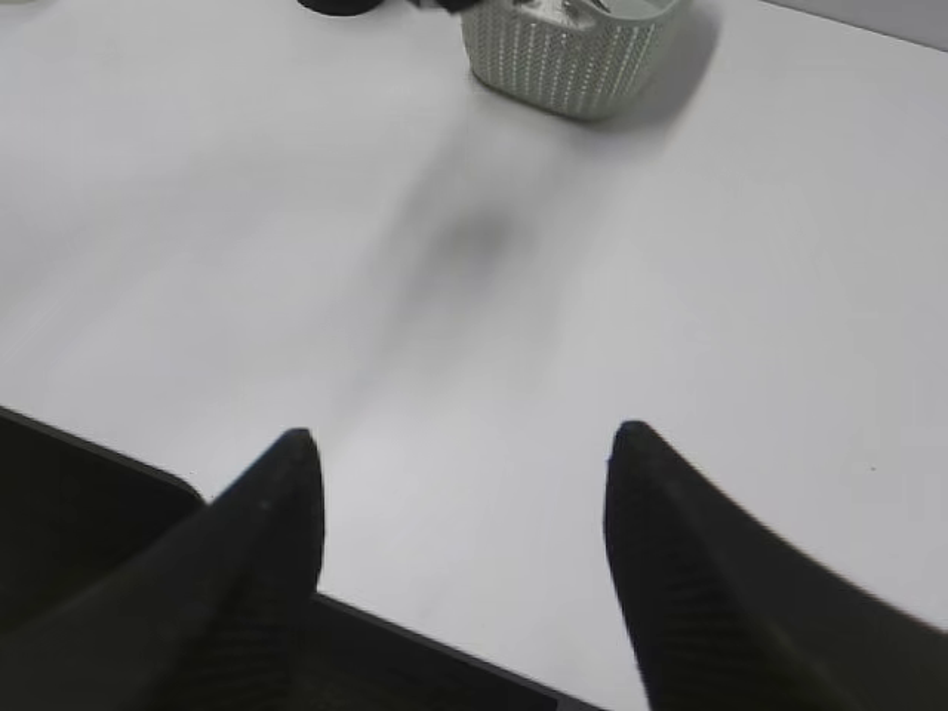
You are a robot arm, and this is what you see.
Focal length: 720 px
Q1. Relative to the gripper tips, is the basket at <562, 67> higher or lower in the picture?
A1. higher

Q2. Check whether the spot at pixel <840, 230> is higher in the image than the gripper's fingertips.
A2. yes

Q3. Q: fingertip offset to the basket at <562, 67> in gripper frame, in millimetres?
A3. 68 mm to the right; 31 mm up; 401 mm forward

